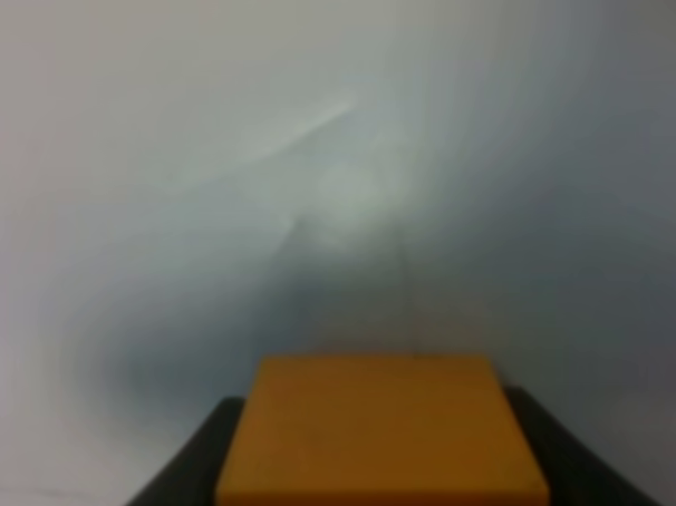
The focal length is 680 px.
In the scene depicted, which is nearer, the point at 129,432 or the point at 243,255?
the point at 129,432

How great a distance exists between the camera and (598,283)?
0.115 metres

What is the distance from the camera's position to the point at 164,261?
12.8cm

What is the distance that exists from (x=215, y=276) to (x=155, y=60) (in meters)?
0.040

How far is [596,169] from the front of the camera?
11.1 cm

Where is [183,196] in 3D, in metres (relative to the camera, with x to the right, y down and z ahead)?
(-0.028, -0.010, 0.125)

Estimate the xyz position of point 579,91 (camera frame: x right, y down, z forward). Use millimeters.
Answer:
(38, -25, 108)

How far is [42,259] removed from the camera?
13.3 centimetres

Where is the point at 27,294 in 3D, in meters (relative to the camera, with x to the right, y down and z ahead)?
(-0.061, 0.008, 0.136)

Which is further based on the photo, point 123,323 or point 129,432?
point 123,323

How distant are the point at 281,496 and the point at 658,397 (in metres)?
0.069

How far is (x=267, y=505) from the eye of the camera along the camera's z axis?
8.7 centimetres

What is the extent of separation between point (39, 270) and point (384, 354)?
0.226 feet

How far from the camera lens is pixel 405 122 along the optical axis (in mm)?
114

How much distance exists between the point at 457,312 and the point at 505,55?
0.044 m

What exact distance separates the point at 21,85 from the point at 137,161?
0.082 ft

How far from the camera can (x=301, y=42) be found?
0.114m

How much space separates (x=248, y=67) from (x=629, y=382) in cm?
8.5

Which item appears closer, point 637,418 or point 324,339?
point 637,418

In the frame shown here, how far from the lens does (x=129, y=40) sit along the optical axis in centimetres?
12.0

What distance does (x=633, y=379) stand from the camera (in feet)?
0.385
